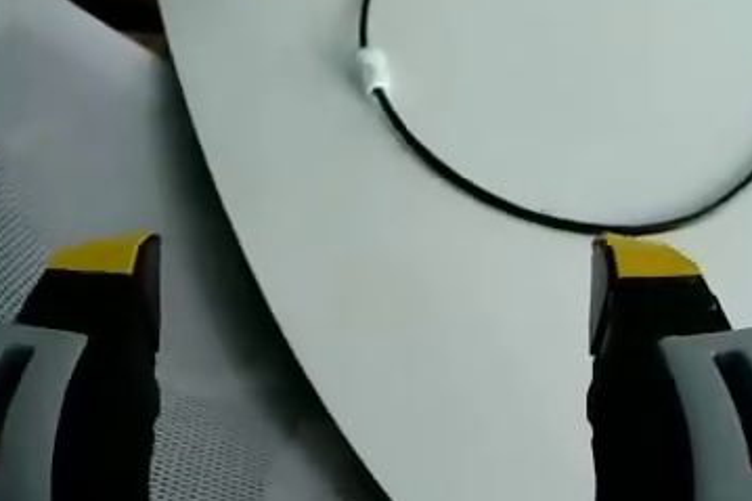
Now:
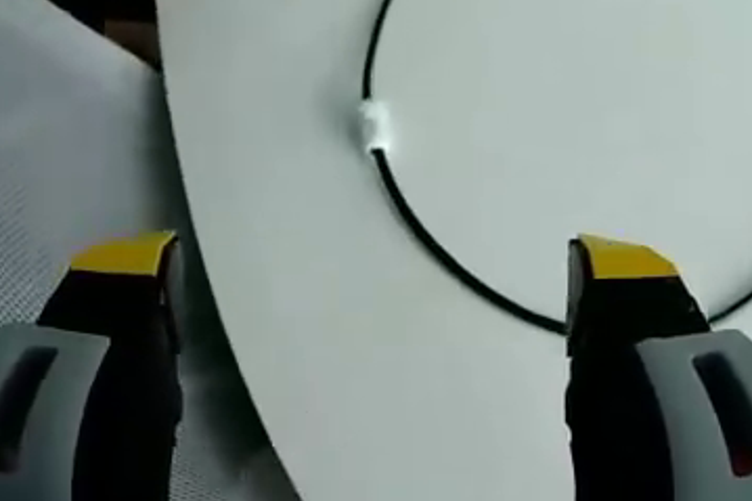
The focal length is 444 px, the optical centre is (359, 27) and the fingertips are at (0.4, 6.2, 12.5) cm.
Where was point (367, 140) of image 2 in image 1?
[367, 83]
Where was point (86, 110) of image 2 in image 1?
[105, 103]
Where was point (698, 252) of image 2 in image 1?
[673, 169]
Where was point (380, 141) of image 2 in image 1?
[379, 82]
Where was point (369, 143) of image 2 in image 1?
[370, 85]
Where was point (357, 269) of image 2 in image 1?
[369, 192]
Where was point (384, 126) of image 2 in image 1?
[382, 69]
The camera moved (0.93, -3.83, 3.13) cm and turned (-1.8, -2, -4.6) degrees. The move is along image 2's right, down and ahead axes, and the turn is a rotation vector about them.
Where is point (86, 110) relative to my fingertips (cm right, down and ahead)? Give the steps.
Same point in image 1: (105, 103)
Lens distortion: too large to triangulate
Estimated depth ~ 28.6 cm
Right of the camera ~ -20.6 cm
Down from the camera ~ 6.3 cm
From the fingertips = (right, down, depth) - fingertips = (-20.6, 6.3, 28.6) - (0.4, 6.2, 12.5) = (-21.0, 0.1, 16.1) cm
Between the fingers? no
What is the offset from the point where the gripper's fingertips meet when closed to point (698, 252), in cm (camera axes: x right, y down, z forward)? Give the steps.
Same point in image 1: (673, 169)
Lens distortion: too large to triangulate
Estimated depth ~ 16.2 cm
Right of the camera ~ 18.2 cm
Down from the camera ~ 12.1 cm
From the fingertips = (right, down, depth) - fingertips = (18.2, 12.1, 16.2) - (0.4, 6.2, 12.5) = (17.8, 5.9, 3.7) cm
Between the fingers? no
